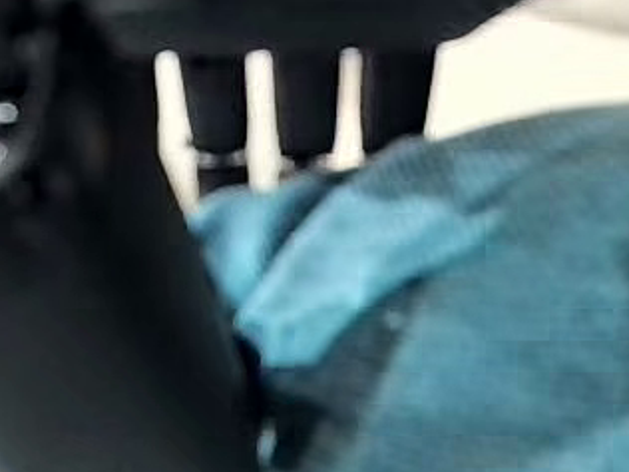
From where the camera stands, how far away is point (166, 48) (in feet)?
0.20

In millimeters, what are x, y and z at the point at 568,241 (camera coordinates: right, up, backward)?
(37, -1, -91)

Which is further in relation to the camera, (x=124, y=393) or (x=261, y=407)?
(x=261, y=407)

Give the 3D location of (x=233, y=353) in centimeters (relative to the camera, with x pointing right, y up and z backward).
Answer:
(-1.1, -1.6, -8.5)

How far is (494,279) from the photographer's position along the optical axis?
92mm

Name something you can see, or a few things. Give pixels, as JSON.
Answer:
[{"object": "fabric", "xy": [534, 349]}]

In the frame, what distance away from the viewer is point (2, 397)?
0.06m

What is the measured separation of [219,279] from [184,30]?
5.2 cm

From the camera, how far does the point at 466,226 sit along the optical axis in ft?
0.31

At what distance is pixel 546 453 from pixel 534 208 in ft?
0.11

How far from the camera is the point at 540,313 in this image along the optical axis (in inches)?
3.52

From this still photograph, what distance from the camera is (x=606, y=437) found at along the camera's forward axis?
0.270 feet

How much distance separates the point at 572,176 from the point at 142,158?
67 mm

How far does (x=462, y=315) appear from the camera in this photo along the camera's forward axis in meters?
0.09

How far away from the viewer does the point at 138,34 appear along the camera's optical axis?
58 millimetres

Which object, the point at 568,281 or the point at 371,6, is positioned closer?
the point at 371,6
